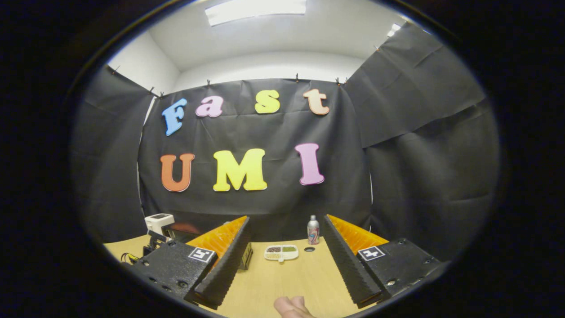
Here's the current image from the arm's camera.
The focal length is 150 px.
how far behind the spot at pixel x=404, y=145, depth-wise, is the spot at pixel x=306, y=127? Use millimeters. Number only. 421
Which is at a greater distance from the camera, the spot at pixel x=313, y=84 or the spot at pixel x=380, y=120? spot at pixel x=313, y=84
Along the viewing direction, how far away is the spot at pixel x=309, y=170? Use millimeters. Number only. 1027
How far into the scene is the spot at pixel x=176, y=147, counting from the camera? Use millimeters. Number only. 909
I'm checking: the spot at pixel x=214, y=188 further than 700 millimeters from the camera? yes
